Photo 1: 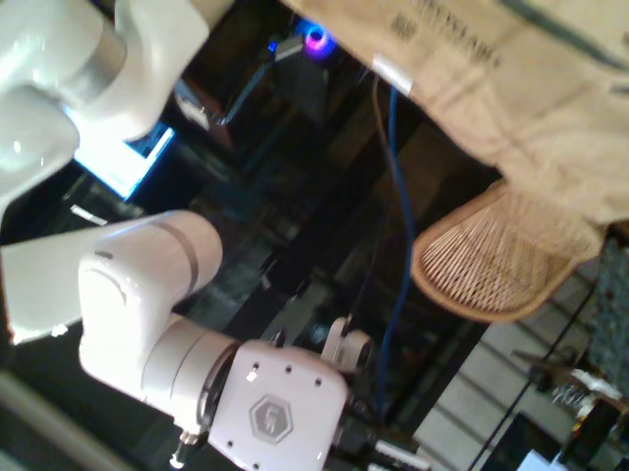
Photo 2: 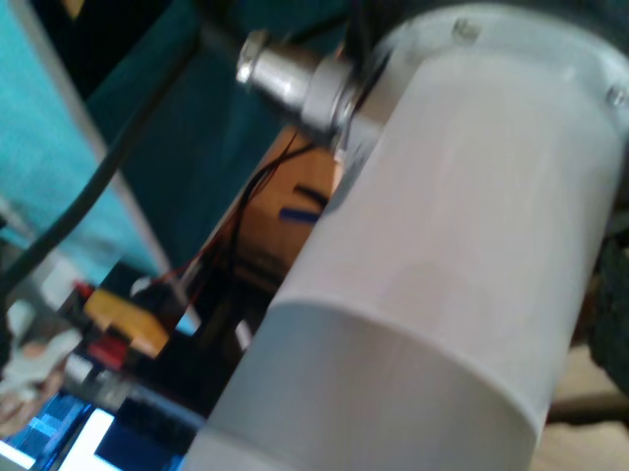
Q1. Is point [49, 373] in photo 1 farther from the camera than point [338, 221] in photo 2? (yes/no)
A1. yes

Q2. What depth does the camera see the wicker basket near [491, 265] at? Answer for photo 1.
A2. around 7.5 ft

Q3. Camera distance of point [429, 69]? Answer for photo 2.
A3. around 0.7 ft

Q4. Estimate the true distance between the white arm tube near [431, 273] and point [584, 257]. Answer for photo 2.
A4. around 0.2 ft

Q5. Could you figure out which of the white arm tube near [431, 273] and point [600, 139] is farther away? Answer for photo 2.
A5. point [600, 139]

